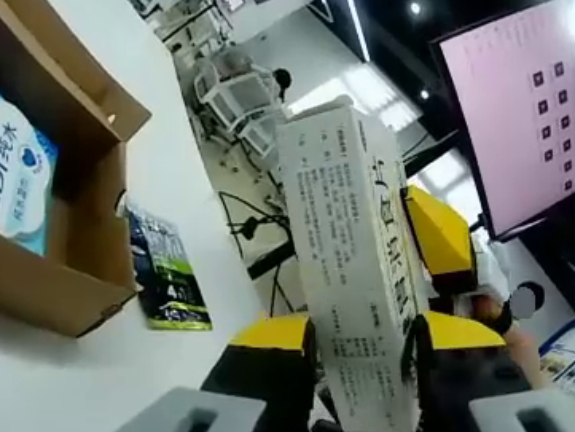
How far off is the point at (x=231, y=144) from whoever took this picture in cm?
395.7
What's the camera's distance to the white printed pack at (x=349, y=259) in cm?
10.3
What's the depth of the point at (x=322, y=78) in this frame in cm?
512.4
From this vantage point, how far off is the point at (x=492, y=311) in cm?
16.1
